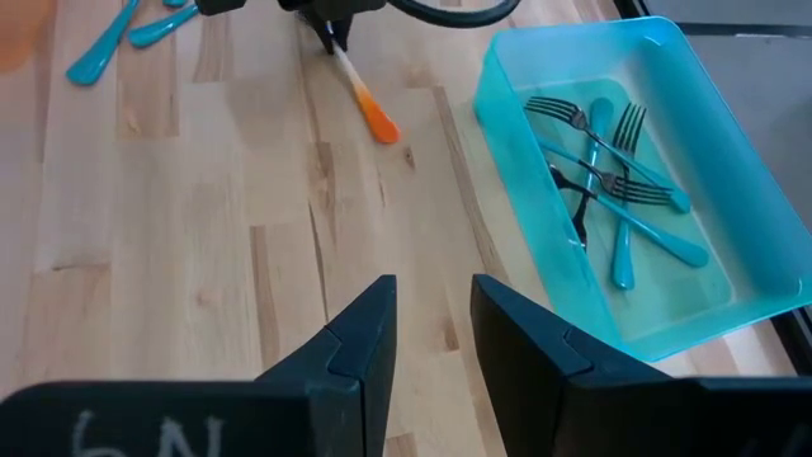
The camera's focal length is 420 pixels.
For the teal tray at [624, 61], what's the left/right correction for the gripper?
The horizontal offset in the image from the tool tip to the teal tray at [624, 61] is 203 millimetres to the right.
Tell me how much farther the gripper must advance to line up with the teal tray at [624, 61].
For the fingertips to be even with the teal tray at [624, 61], the arm must advance 329 millimetres.
